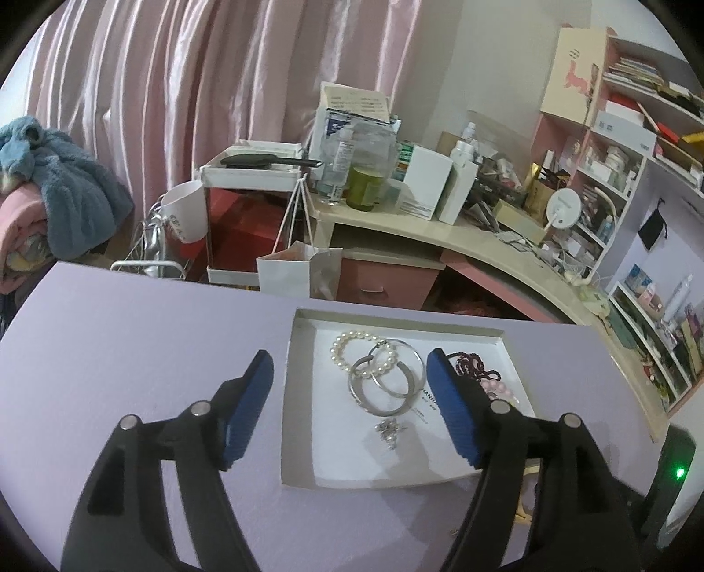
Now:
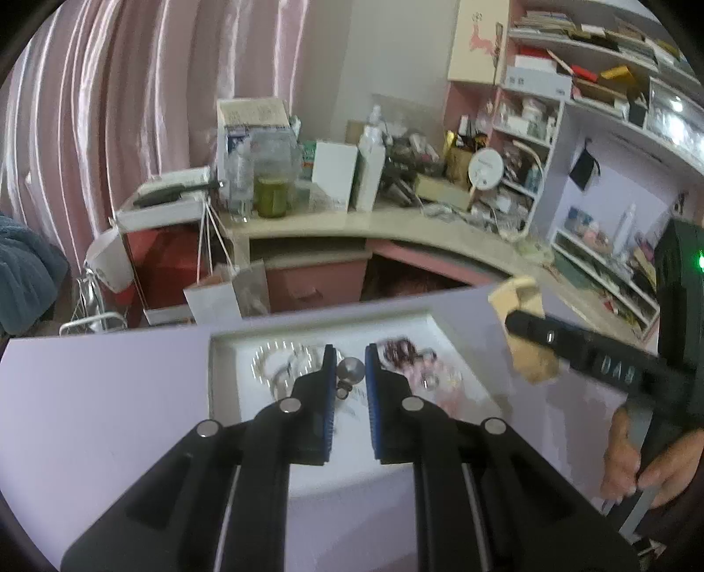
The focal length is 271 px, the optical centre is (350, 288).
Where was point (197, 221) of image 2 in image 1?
[287, 193]
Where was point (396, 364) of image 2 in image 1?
[466, 376]
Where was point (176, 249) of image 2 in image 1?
[255, 216]
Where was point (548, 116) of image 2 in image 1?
[629, 169]
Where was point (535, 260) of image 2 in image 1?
[592, 309]
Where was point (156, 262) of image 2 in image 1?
[232, 224]
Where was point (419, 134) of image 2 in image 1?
[507, 160]
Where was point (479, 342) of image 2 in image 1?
[536, 374]
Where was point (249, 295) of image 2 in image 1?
[319, 278]
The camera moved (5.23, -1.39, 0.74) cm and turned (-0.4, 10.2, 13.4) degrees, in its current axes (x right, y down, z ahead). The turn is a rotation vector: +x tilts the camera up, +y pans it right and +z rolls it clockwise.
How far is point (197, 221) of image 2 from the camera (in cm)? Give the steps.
Same point in image 1: (287, 193)
Lens distortion: too large to triangulate
Estimated depth ≈ 47.4 cm
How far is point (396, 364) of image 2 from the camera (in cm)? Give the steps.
Same point in image 1: (466, 376)
Lens distortion: too large to triangulate
Estimated depth ≈ 31.4 cm
